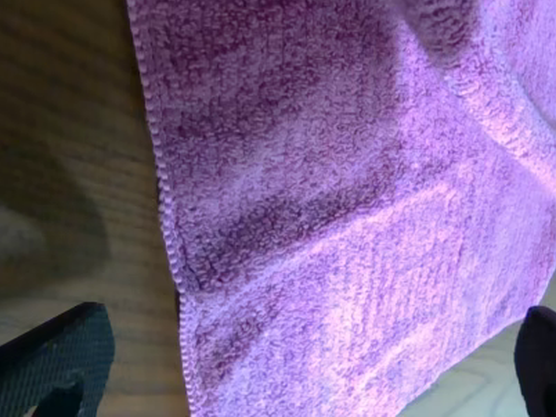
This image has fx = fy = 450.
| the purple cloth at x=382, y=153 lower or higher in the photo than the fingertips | Higher. |
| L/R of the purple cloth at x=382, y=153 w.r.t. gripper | Right. |
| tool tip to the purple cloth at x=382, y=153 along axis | 8 centimetres. |
